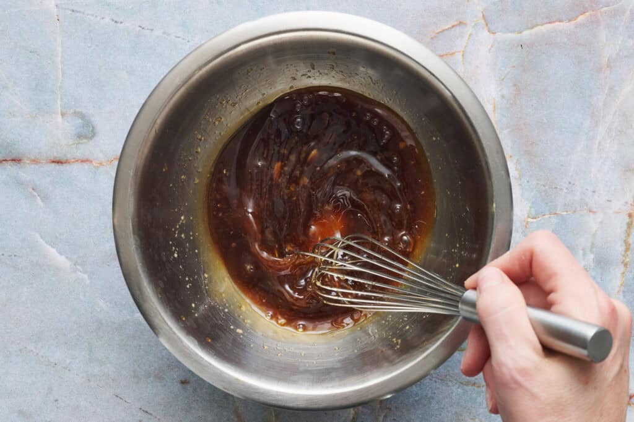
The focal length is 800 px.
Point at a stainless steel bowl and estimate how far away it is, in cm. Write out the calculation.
Location: (182, 231)
Edges: (192, 370), (407, 37)
Size in pixels = √((407 - 192)² + (370 - 37)²) = 396 px
Physical size ≈ 22.0 cm
Depth = focal length · physical size / size in pixels = 800 · 22.0 / 396 = 44.4 cm
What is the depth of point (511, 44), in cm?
51.5
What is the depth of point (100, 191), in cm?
51.0
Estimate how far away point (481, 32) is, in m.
0.515
